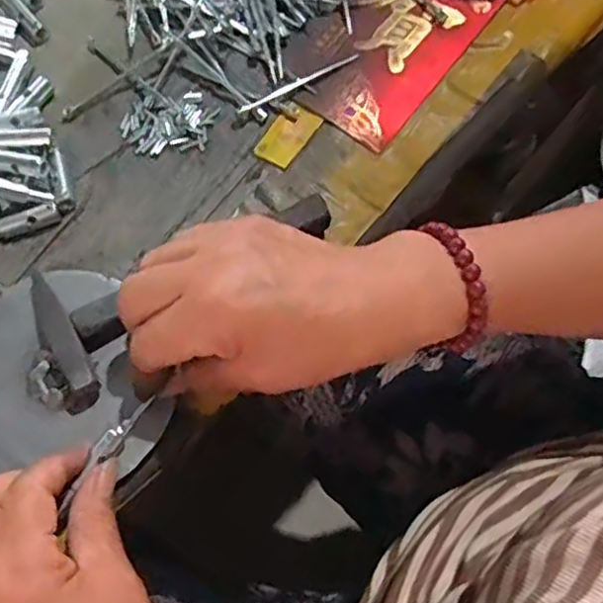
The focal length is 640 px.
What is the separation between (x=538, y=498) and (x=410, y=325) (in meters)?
0.171

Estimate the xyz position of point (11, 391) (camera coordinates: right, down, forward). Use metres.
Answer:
(-0.161, 0.050, 0.342)

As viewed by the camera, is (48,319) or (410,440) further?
(410,440)

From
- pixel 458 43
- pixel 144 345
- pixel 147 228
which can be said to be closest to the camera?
pixel 144 345

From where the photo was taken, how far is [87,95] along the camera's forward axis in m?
0.418

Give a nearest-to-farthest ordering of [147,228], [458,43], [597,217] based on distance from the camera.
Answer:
[597,217], [147,228], [458,43]

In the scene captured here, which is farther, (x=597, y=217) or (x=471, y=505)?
(x=471, y=505)

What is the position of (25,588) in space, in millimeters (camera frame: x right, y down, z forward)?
(-114, 118, 247)

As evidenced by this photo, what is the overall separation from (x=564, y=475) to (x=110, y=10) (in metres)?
0.424

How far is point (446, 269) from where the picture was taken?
301mm

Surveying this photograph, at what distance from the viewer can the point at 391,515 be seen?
493 mm

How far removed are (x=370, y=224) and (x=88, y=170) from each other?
0.177 meters

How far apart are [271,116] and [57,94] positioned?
0.459ft

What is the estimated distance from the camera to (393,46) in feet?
1.448

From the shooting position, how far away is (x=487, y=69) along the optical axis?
1.435ft

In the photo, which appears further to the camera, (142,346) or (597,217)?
(597,217)

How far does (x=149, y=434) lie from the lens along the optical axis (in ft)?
1.085

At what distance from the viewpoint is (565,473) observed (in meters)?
0.403

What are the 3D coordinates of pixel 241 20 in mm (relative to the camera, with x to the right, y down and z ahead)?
(-41, -183, 437)

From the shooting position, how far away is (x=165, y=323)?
0.280 metres

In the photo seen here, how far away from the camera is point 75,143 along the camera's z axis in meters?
0.405

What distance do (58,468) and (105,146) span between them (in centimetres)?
21.0

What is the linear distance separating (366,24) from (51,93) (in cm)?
21.2
